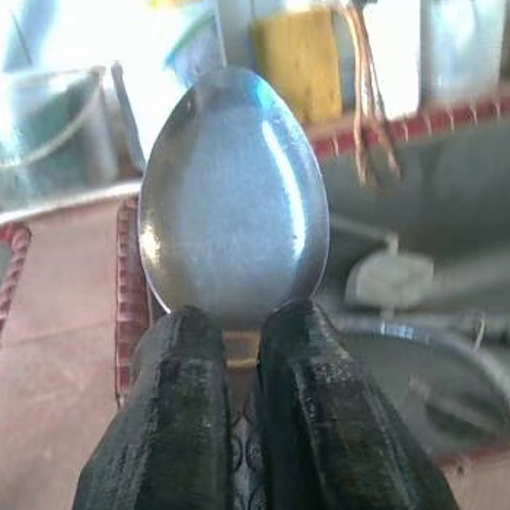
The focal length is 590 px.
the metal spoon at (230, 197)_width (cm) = 3.7
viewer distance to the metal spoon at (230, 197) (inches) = 4.5
